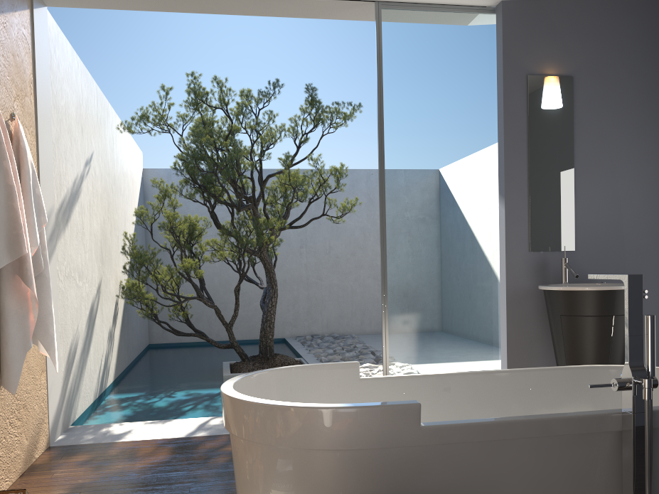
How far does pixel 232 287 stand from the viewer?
33.1 ft

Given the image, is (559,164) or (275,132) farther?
(275,132)

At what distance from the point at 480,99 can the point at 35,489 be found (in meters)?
3.83

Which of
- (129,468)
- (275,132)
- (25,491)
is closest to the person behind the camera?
(25,491)

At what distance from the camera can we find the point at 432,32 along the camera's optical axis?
4630 millimetres

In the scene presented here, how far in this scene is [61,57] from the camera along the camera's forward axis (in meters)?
4.91

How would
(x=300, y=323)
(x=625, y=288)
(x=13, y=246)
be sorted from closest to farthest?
(x=625, y=288) → (x=13, y=246) → (x=300, y=323)

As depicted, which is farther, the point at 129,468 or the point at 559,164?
the point at 559,164

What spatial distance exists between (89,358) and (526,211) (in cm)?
380

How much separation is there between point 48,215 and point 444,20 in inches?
122

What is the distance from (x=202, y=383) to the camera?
6529mm

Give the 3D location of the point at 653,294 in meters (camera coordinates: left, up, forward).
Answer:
(-2.46, -0.36, 4.74)

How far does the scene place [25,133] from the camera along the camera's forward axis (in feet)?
12.7

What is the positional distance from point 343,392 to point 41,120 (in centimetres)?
289

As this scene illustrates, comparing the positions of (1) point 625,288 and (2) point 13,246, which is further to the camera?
(2) point 13,246

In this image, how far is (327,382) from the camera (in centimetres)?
271

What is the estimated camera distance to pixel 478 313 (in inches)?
182

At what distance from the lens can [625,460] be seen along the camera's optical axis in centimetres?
198

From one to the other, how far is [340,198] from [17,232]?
24.5 ft

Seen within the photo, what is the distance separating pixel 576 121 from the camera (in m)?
4.68

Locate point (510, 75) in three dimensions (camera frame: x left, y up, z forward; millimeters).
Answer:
(-1300, 1223, 4600)

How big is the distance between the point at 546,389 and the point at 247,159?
15.2 feet

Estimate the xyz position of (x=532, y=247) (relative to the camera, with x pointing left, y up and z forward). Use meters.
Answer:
(-1.47, -0.01, 4.57)
